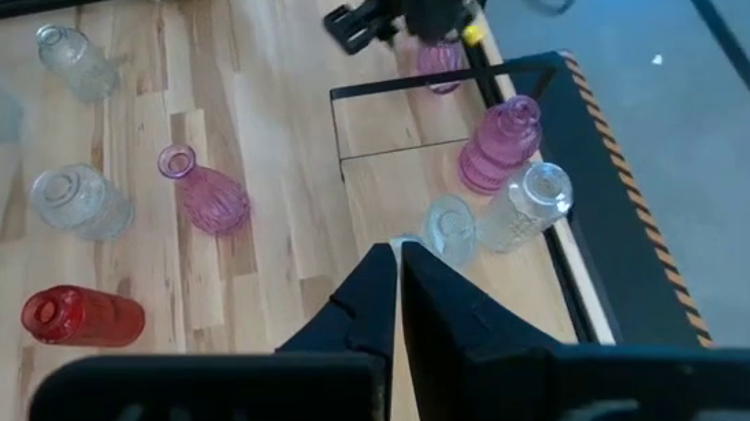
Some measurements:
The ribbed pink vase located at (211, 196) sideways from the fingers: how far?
Left 16.0 centimeters

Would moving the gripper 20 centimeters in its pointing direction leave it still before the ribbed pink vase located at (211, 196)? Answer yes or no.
Yes

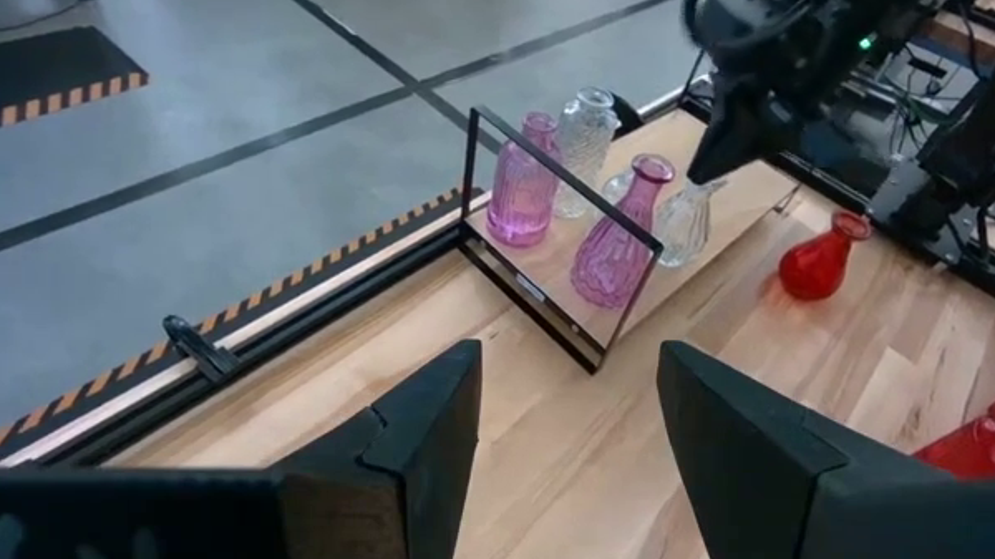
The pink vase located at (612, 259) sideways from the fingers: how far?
Right 6.2 centimeters

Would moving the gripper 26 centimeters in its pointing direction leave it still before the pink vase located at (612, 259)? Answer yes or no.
Yes

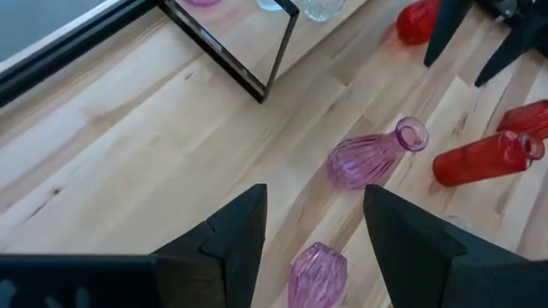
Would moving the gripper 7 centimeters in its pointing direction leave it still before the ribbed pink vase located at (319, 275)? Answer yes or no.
Yes

